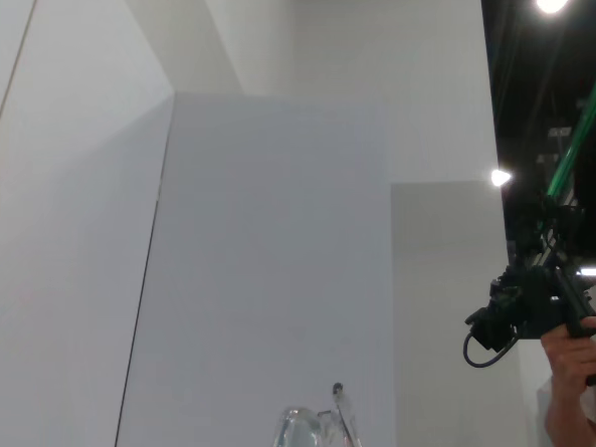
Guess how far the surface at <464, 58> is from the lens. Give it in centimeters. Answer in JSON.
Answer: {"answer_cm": 236.7}
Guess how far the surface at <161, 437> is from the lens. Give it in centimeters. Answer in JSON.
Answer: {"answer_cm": 82.1}
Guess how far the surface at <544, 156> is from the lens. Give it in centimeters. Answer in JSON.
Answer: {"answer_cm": 516.4}
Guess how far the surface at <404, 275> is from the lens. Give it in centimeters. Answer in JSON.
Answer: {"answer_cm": 201.0}
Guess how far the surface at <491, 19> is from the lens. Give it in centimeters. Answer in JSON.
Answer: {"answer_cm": 389.9}
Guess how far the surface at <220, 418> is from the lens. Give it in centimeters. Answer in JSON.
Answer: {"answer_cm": 83.2}
